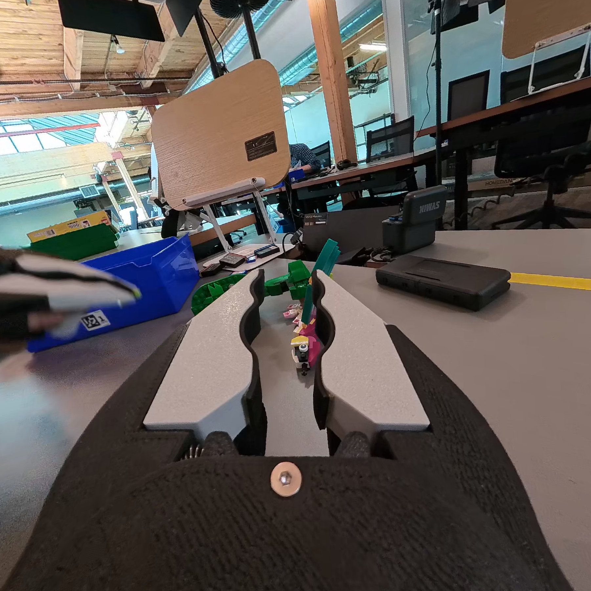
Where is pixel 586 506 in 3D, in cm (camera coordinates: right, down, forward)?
(12.6, 9.2, 12.0)

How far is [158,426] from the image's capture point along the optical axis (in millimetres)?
62

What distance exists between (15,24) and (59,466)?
5839 mm

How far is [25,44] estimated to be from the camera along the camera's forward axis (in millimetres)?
3632

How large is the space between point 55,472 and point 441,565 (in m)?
0.284

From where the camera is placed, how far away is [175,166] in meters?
0.625

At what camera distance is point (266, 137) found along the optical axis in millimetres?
540

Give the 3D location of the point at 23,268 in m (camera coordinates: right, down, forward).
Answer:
(-0.245, -0.025, 0.230)

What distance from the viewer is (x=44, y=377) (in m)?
0.353

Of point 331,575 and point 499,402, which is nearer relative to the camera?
point 331,575

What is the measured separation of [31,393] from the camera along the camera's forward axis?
12.71 inches

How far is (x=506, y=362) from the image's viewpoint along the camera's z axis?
198 mm

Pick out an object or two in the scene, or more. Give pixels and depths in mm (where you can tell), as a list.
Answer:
- green baseplate (212, 290)
- black case (441, 280): 283 mm
- blue bin (144, 287)
- stand (219, 133): 572 mm
- bird (303, 348): 235 mm

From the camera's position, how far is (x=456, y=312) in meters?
0.264

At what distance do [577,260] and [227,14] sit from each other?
94.77 inches

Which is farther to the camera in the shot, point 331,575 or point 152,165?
point 152,165

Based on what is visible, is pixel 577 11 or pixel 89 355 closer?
pixel 89 355

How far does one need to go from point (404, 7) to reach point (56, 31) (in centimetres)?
460.4
